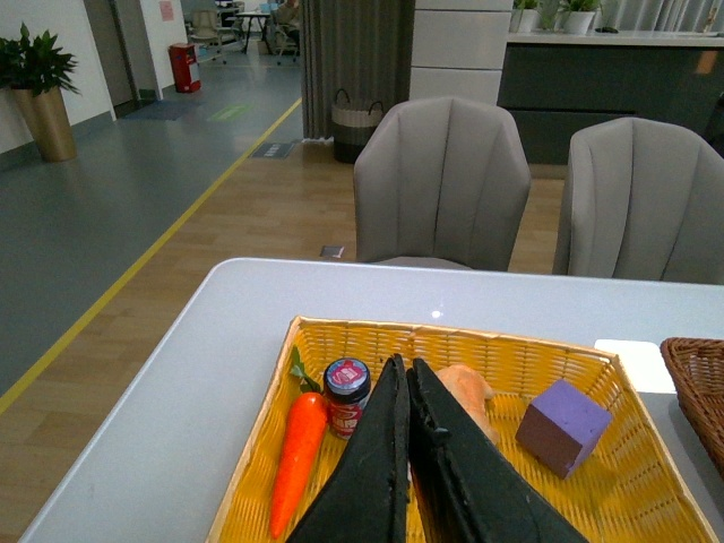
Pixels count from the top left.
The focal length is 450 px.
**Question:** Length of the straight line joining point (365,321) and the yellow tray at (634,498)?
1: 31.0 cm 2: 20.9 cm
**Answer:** 1

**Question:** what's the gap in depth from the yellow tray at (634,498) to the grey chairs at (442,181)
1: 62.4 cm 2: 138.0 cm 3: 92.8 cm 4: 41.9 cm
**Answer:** 1

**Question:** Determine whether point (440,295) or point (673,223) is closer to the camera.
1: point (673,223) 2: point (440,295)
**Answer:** 2

